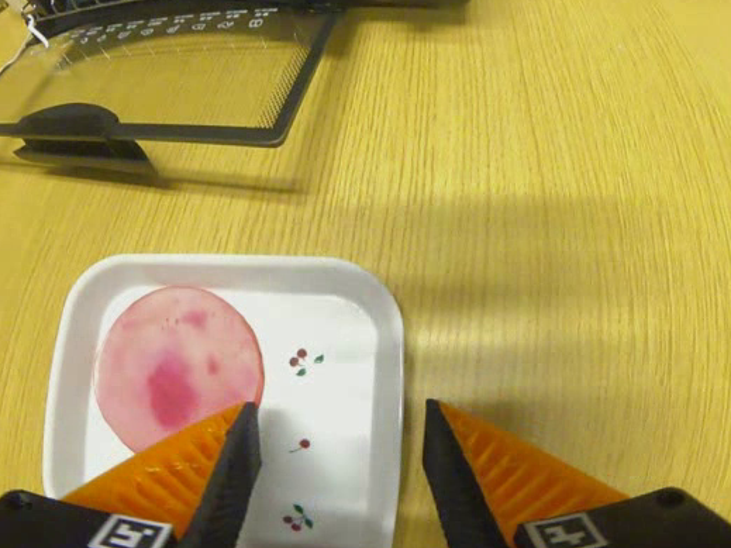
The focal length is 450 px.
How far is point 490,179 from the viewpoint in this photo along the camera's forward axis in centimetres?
19.0

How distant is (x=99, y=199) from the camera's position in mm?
218

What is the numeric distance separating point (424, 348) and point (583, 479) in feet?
0.29

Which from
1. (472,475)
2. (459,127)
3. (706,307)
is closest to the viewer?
(472,475)

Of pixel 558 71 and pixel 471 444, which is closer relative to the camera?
pixel 471 444

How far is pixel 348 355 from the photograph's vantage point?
0.17 meters

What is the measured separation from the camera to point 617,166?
7.20 inches

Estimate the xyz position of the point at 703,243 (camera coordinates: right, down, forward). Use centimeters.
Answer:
(15.6, -1.1, 16.5)

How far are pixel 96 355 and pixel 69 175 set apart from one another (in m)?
0.14

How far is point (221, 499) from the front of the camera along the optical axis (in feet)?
0.32

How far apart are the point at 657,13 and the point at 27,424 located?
488mm

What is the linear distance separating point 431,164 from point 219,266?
105 millimetres

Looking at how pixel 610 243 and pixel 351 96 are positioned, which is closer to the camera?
pixel 610 243

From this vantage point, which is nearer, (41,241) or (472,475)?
(472,475)

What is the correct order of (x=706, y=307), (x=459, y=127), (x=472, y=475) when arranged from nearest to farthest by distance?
(x=472, y=475) → (x=706, y=307) → (x=459, y=127)

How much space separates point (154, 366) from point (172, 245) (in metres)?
0.07

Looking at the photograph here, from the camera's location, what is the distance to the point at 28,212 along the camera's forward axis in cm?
22.5

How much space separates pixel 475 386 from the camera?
164 mm

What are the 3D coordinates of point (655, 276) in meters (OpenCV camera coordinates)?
(0.124, 0.005, 0.165)

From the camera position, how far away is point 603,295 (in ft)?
0.55

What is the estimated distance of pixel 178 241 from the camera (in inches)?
7.90

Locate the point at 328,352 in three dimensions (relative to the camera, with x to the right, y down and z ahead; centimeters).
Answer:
(-1.4, 3.5, 17.3)

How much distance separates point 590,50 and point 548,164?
103 mm
